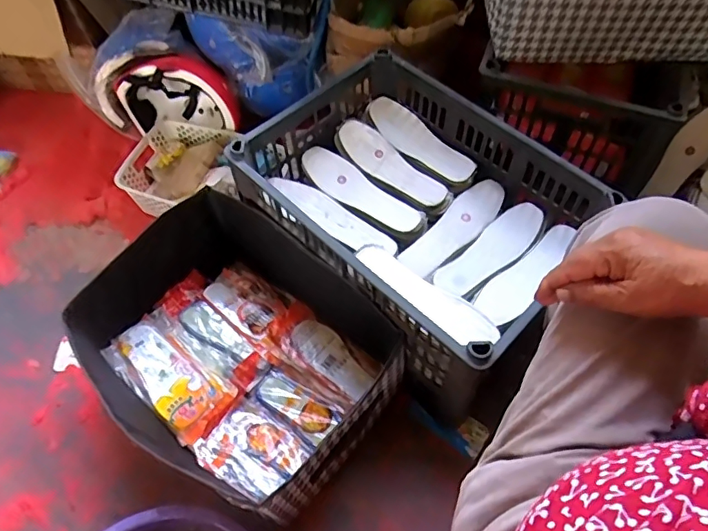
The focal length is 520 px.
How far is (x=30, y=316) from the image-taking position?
3.182 feet

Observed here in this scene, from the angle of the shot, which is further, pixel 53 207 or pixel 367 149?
pixel 53 207

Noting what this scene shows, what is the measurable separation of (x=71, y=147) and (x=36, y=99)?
0.708ft

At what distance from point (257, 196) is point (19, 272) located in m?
0.522

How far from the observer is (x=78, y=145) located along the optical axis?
3.911 feet

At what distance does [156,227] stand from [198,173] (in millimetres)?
161

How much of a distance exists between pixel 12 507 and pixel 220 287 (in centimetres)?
43.4

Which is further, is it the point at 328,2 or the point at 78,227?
the point at 78,227

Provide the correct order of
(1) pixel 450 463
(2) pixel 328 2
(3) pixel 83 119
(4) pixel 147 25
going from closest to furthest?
(1) pixel 450 463
(2) pixel 328 2
(4) pixel 147 25
(3) pixel 83 119

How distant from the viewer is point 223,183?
987 millimetres

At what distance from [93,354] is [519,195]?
693 millimetres

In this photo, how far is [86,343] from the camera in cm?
78.1

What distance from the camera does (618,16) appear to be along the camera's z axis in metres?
0.795

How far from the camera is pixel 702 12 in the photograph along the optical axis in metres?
0.771

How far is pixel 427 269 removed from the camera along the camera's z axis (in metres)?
0.782

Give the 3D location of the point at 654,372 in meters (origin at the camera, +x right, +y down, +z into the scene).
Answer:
(0.237, 0.084, 0.395)

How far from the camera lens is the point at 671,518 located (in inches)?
7.78

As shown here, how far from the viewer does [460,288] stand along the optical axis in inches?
30.03

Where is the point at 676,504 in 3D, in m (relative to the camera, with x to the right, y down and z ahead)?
(0.132, 0.098, 0.204)

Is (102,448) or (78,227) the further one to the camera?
(78,227)

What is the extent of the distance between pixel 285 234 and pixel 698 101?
782 millimetres

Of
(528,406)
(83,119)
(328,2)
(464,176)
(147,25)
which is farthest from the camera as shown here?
(83,119)

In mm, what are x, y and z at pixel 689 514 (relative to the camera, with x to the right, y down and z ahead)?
(133, 99, 198)
